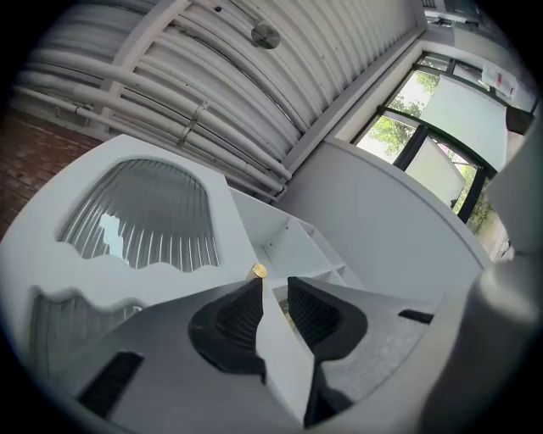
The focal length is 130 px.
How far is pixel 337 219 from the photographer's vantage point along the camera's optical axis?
107.1 centimetres

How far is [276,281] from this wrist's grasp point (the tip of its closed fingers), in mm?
126

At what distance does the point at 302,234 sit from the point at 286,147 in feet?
4.321

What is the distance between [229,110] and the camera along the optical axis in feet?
3.126

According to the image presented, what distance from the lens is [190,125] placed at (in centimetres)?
66.1

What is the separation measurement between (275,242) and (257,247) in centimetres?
9.9

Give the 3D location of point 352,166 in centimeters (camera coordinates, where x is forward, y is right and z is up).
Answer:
(108.1, 77.5, 47.6)

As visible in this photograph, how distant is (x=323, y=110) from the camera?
129.6cm

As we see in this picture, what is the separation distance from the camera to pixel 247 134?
1.197 meters

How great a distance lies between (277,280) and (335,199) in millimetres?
1109

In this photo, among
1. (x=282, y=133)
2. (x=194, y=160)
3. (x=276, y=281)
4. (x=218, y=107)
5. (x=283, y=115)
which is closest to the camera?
(x=276, y=281)

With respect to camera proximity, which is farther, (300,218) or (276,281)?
(300,218)

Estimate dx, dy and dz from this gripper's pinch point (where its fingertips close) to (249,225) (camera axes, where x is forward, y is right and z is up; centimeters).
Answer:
(42.7, -10.6, 1.4)

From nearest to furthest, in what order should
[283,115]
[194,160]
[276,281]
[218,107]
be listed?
[276,281] → [194,160] → [218,107] → [283,115]

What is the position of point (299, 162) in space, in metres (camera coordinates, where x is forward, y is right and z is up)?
(1.453, 0.321, 0.639)

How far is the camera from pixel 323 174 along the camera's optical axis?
1.275 meters

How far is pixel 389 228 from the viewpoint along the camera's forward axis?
0.772 m

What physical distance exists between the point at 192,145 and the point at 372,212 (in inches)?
56.35

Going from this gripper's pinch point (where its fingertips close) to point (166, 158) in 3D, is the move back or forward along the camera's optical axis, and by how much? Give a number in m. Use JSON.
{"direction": "forward", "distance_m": 0.116}

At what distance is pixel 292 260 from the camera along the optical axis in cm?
58.1

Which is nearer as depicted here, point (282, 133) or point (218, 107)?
point (218, 107)

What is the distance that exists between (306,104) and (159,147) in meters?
1.510

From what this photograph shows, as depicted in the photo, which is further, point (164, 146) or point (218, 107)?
point (218, 107)

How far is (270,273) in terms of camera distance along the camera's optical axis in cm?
59.5

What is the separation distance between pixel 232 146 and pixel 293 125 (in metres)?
0.766

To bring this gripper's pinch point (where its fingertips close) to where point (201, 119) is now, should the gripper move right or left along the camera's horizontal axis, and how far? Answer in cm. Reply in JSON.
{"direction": "left", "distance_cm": 44.9}

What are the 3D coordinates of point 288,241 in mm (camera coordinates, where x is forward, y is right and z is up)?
(622, 82, -126)
